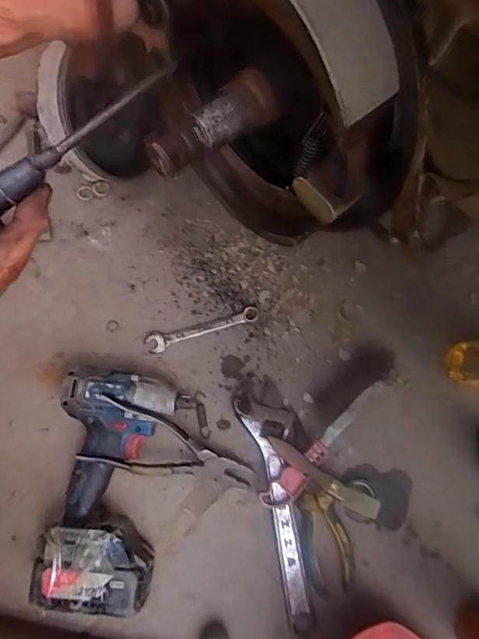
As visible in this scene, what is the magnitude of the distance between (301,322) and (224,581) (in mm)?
310

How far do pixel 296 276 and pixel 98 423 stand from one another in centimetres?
30.3

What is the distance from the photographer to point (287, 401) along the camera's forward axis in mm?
557

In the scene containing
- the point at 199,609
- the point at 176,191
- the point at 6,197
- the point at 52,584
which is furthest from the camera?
the point at 176,191

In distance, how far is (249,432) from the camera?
0.539m

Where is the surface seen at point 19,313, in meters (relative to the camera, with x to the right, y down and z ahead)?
(-0.281, -0.007, 0.582)

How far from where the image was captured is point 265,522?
1.728 ft

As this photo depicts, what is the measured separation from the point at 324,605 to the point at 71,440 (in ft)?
1.145

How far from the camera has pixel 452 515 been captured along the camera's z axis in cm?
53.3

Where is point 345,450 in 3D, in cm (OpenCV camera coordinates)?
(12.9, 15.9, 55.3)

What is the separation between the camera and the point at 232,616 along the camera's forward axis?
50.2cm

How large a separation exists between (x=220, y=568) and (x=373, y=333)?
329mm

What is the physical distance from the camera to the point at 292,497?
0.514 metres

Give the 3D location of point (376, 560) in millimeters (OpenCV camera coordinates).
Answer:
(157, 276, 521)

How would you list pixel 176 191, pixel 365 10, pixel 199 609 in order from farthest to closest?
1. pixel 176 191
2. pixel 199 609
3. pixel 365 10

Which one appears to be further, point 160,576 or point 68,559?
point 160,576

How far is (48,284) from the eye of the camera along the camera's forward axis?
0.591 meters

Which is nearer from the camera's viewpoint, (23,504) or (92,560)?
(92,560)

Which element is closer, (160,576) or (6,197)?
(6,197)

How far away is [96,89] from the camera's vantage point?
0.536 metres

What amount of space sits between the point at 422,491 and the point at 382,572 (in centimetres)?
10.2

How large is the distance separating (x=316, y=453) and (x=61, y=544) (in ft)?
0.945

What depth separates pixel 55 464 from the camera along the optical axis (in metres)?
0.552
